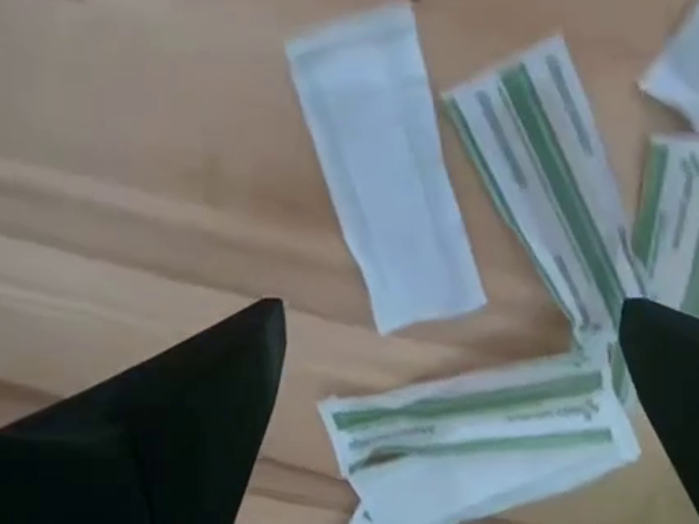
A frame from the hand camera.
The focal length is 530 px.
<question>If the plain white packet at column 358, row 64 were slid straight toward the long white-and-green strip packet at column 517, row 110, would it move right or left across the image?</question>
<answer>Right</answer>
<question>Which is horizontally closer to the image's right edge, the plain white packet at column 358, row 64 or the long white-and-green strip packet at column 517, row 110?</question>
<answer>The long white-and-green strip packet</answer>
